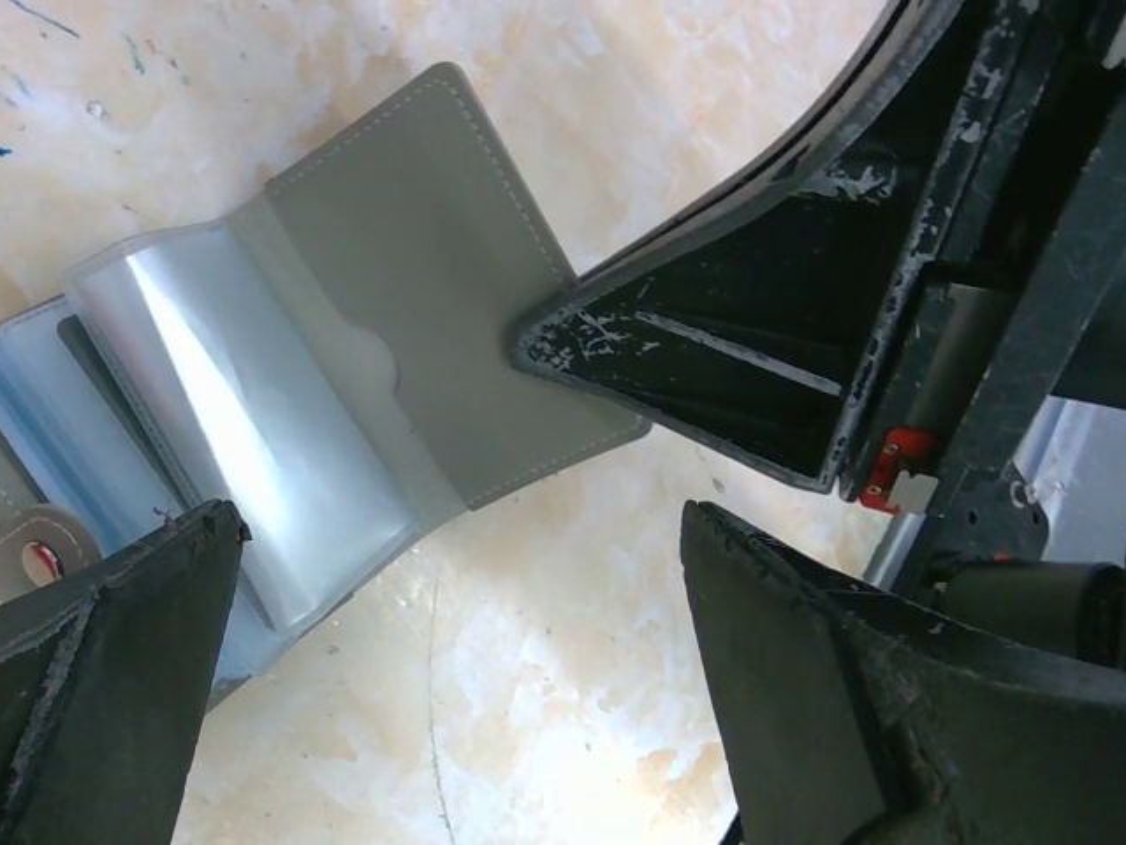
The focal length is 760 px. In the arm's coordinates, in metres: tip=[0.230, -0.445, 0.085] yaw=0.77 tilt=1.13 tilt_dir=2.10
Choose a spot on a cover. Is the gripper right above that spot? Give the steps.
Cover: pixel (440, 264)
Where the gripper would land: (364, 535)
Offset right in the picture ≈ 0.010 m
Offset up in the picture ≈ 0.066 m
Picture right, in the arm's axes = (cos(yaw), sin(yaw)) = (cos(0.77), sin(0.77)) = (0.718, 0.696)
Picture up, in the arm's axes = (-sin(yaw), cos(yaw)) = (-0.696, 0.718)
Move = offset right · picture right + offset up · picture up = 0.010 · (0.718, 0.696) + 0.066 · (-0.696, 0.718) = (-0.039, 0.054) m
New position = tip + move = (0.230, -0.445) + (-0.039, 0.054) = (0.191, -0.391) m
Distance to move = √((-0.039)² + 0.054²) = 0.067 m
Lined up (within 0.02 m)? 0.067 ≥ 0.02, so no
